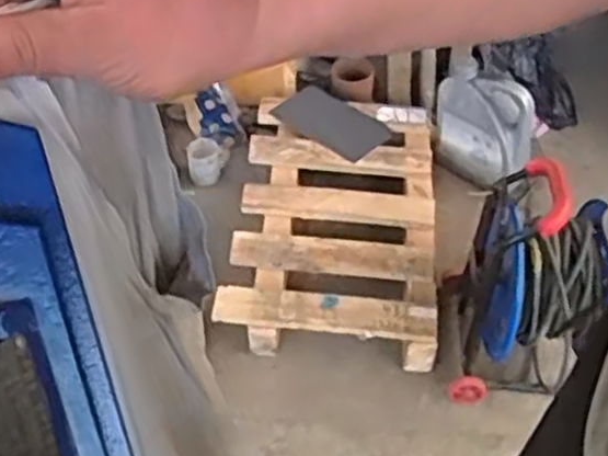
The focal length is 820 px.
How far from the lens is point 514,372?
1724 mm

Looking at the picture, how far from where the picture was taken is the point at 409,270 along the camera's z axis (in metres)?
1.800

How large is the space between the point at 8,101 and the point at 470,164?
189.8cm

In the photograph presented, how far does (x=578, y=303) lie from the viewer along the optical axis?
5.045 feet

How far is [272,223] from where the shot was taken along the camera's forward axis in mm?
1966

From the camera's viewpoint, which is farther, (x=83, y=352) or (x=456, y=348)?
(x=456, y=348)

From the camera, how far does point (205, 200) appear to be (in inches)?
78.16

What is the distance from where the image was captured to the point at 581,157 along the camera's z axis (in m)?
2.342

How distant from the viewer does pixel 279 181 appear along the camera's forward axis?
6.687 ft

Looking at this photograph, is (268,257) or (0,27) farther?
(268,257)

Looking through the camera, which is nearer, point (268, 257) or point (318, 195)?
point (268, 257)

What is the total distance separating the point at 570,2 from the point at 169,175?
0.261 metres

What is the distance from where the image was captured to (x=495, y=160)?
82.62 inches

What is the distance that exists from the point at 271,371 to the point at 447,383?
37.4 cm

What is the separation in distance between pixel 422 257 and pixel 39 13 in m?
1.525

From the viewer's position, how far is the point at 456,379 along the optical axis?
1694 mm

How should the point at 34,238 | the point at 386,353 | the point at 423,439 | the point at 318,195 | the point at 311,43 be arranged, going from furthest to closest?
1. the point at 318,195
2. the point at 386,353
3. the point at 423,439
4. the point at 311,43
5. the point at 34,238

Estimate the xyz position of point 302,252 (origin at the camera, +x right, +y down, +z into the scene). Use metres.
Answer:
(-0.003, 0.056, 1.842)

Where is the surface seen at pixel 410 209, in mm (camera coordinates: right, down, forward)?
(253, -42, 1972)

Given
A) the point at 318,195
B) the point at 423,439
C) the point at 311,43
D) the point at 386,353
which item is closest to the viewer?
the point at 311,43

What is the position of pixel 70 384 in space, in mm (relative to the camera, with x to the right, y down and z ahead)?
(-94, 63, 328)

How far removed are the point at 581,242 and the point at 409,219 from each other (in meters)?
0.479

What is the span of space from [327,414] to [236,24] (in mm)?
1410
